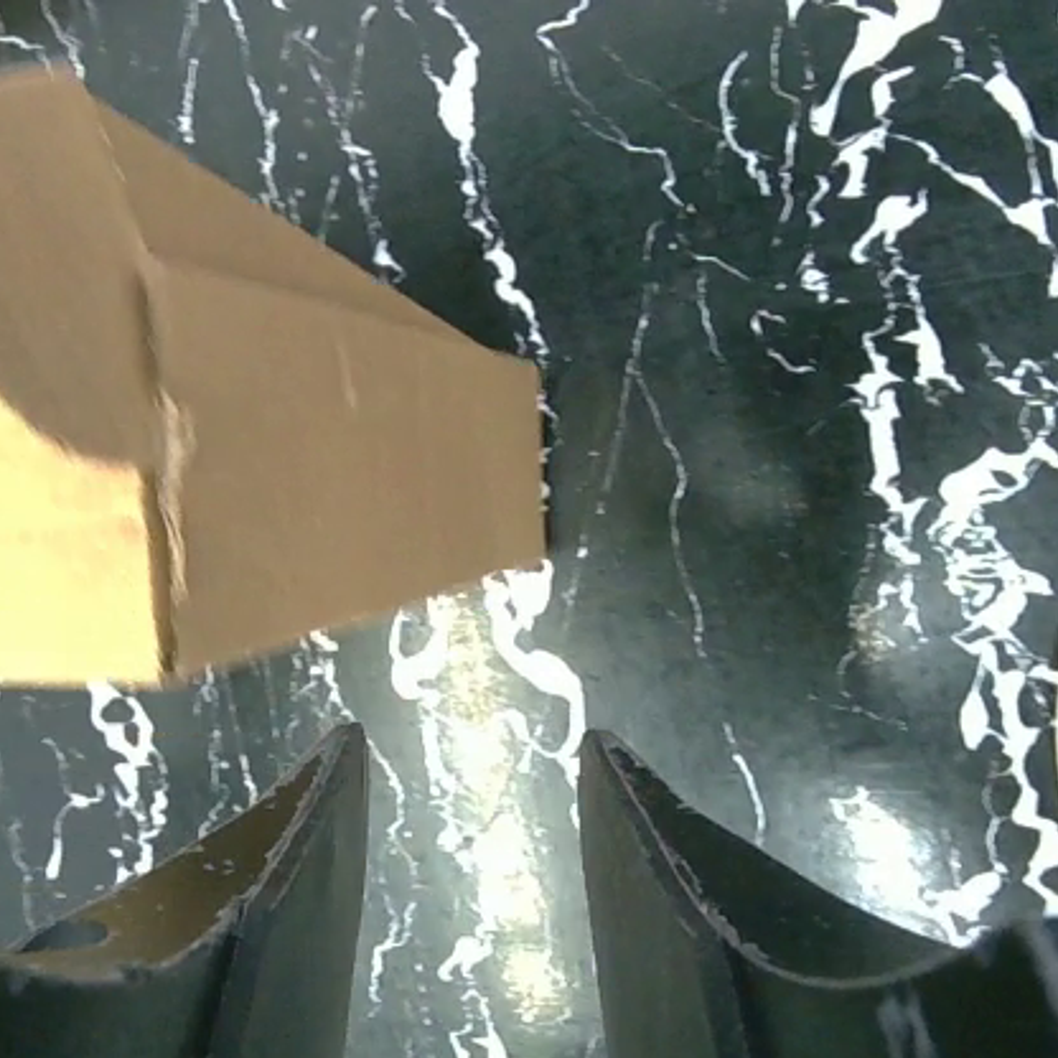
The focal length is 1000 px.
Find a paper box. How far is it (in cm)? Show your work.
Position in the image: (148, 443)
Opposite edges: (100, 105), (100, 675)
Span in the image = 675 − 105 = 570 px
Actual span ≈ 8.0 cm
Depth = focal length × actual span / span in the image = 1000 × 8.0 / 570 = 14.0 cm
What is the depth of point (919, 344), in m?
0.279
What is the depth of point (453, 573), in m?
0.250
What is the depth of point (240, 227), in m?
0.165
